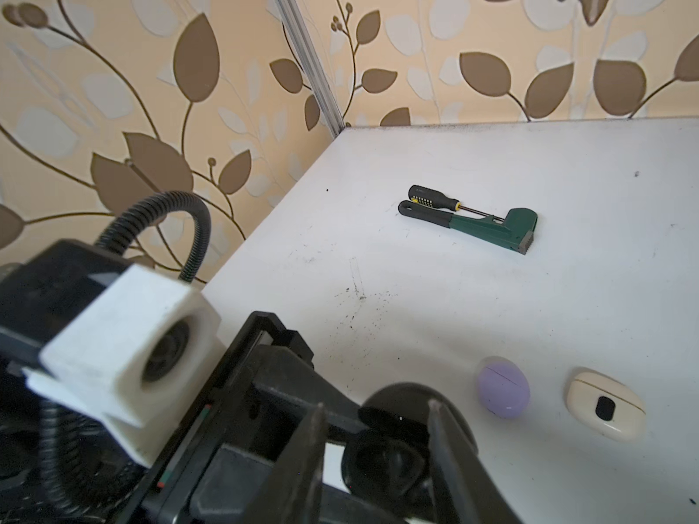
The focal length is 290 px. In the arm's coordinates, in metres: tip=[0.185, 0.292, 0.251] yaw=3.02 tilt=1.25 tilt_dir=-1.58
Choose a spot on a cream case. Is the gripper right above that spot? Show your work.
Cream case: pixel (604, 410)
Where the gripper would land: (396, 444)
Gap right in the image ≈ 0.131 m
Gap up in the image ≈ 0.057 m
Image right, in the arm's axes = (cos(yaw), sin(yaw)) = (cos(3.02), sin(3.02)) = (-0.993, 0.121)
Image up, in the arm's axes = (-sin(yaw), cos(yaw)) = (-0.121, -0.993)
Move = gap right × image right + gap up × image up = 0.131 × (-0.993, 0.121) + 0.057 × (-0.121, -0.993) = (-0.137, -0.041) m
Goal = tip + move = (0.185, 0.292) + (-0.137, -0.041) = (0.048, 0.251) m
Distance to move = √((-0.137)² + (-0.041)²) = 0.143 m
Lined up (within 0.02 m)? 0.143 ≥ 0.02, so no
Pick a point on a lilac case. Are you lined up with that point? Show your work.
Lilac case: pixel (504, 392)
Where the gripper would land: (396, 444)
Gap right in the image ≈ 0.057 m
Gap up in the image ≈ 0.087 m
Image right, in the arm's axes = (cos(yaw), sin(yaw)) = (cos(3.02), sin(3.02)) = (-0.993, 0.121)
Image up, in the arm's axes = (-sin(yaw), cos(yaw)) = (-0.121, -0.993)
Move = gap right × image right + gap up × image up = 0.057 × (-0.993, 0.121) + 0.087 × (-0.121, -0.993) = (-0.067, -0.079) m
Goal = tip + move = (0.185, 0.292) + (-0.067, -0.079) = (0.118, 0.213) m
Distance to move = √((-0.067)² + (-0.079)²) = 0.104 m
Lined up (within 0.02 m)? 0.104 ≥ 0.02, so no
